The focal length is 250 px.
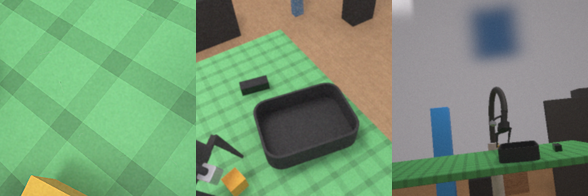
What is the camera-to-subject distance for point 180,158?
149 millimetres

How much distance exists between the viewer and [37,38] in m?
0.19

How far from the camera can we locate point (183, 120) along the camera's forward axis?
156 mm

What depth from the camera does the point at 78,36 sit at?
189mm

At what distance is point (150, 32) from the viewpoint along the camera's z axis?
18.1 centimetres

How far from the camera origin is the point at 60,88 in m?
0.17

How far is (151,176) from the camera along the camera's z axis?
14.7 centimetres
